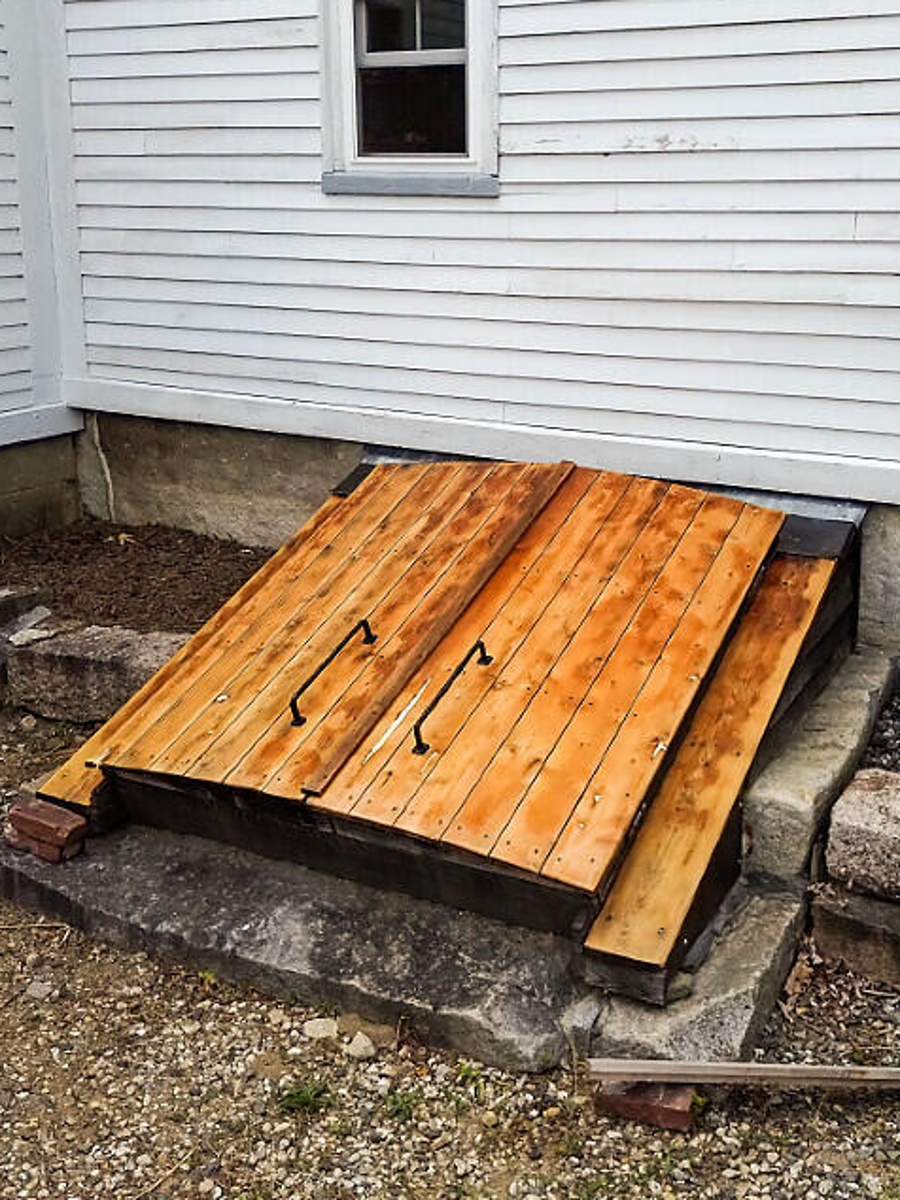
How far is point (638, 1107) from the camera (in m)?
2.607
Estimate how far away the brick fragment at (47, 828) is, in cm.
337.3
